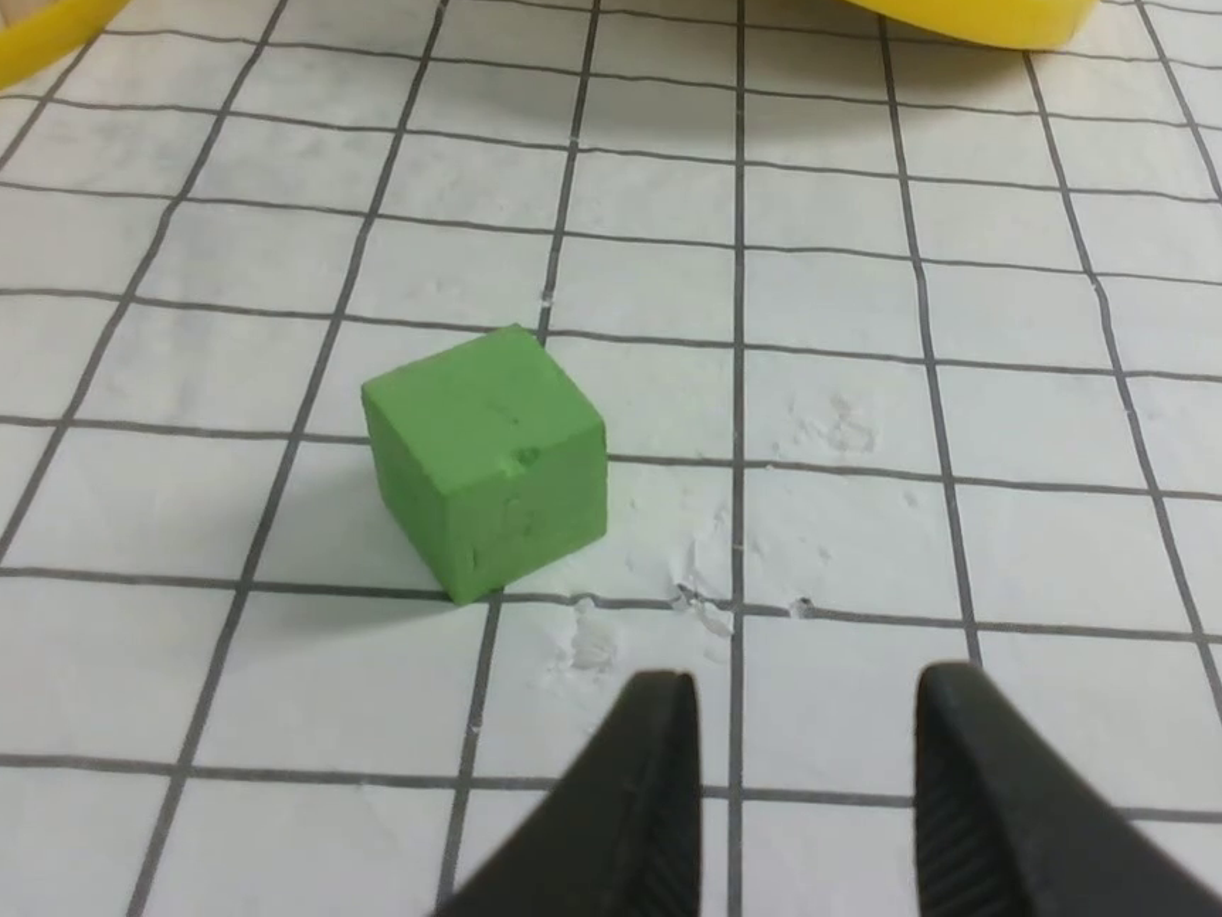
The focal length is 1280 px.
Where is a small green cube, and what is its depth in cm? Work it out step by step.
Location: (482, 423)
Edges: (439, 353), (545, 564)
Apparent size = sqrt((545 - 439)^2 + (564 - 353)^2) = 236 px
Real size ≈ 4.6 cm
Depth = focal length * real size / apparent size = 1280 * 4.6 / 236 = 24.9 cm
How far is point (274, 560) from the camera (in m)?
0.255
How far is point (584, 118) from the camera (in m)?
0.379
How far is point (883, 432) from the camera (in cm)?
29.9
